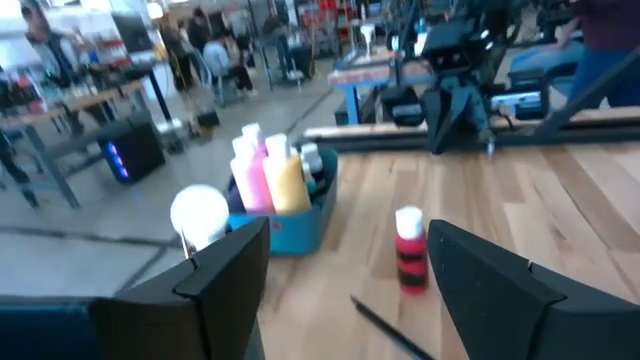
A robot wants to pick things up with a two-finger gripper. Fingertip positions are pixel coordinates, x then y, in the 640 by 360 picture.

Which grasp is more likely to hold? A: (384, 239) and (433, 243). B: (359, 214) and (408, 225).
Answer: A

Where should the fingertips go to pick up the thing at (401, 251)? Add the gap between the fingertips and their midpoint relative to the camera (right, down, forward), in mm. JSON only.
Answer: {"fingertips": [[383, 231], [438, 247]], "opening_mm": 62, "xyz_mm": [91, 59, 338]}

